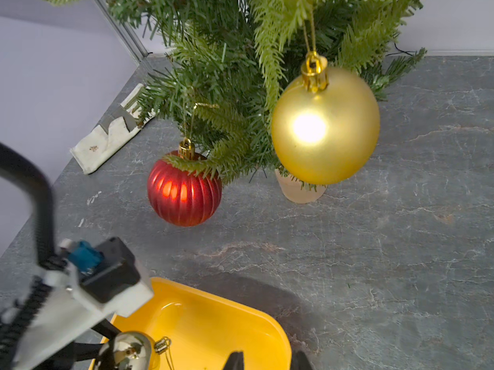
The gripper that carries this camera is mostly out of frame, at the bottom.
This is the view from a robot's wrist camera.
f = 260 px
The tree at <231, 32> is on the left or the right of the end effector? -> left
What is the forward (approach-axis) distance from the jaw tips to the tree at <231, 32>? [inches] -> 6.6 in
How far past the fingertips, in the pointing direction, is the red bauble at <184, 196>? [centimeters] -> 11.8 cm
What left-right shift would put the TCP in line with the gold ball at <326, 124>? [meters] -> right by 0.028 m
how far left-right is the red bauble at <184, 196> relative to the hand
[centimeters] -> left by 6.0 cm
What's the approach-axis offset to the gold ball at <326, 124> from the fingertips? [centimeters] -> 6.8 cm
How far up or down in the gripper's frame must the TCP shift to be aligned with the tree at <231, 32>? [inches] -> up by 4.5 in
